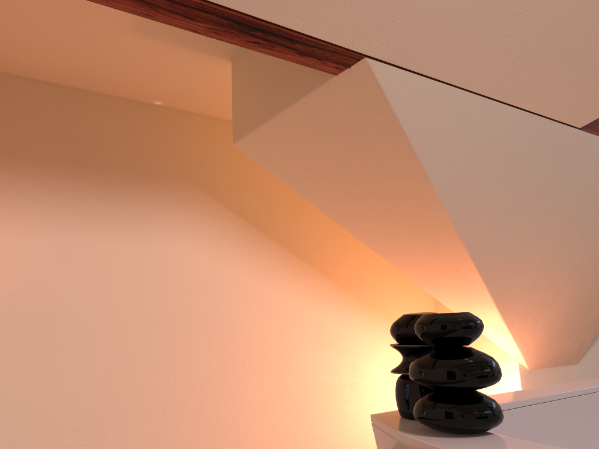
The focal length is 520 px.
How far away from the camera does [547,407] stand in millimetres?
1255

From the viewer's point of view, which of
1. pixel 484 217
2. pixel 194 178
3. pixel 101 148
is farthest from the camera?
pixel 194 178

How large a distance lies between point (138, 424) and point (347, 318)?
1.23 metres

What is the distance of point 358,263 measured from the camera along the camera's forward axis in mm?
3025

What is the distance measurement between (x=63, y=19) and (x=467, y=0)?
53.4 inches

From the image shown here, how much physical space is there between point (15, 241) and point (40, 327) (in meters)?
0.35

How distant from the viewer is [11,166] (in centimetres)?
210

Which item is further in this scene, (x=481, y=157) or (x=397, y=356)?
(x=397, y=356)

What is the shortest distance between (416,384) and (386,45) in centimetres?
91

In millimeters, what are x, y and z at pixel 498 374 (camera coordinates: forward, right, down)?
(865, 331, 216)

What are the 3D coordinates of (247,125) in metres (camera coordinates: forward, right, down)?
(1.96, -0.20, -0.45)

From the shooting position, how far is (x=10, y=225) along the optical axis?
6.73 feet

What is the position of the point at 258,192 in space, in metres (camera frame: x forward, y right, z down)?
(2.73, -0.21, -0.28)

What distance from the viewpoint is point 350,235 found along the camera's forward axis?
9.93 feet

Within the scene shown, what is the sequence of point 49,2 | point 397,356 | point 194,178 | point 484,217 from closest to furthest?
point 49,2
point 484,217
point 194,178
point 397,356

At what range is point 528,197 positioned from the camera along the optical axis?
6.76 ft

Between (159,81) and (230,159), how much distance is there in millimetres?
546

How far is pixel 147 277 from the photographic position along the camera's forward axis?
2.32 metres

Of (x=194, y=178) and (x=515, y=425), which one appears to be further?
(x=194, y=178)

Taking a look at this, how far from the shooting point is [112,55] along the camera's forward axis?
6.75ft

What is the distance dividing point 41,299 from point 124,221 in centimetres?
47

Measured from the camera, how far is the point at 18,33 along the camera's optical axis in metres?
1.89

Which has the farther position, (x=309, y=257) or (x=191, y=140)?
(x=309, y=257)
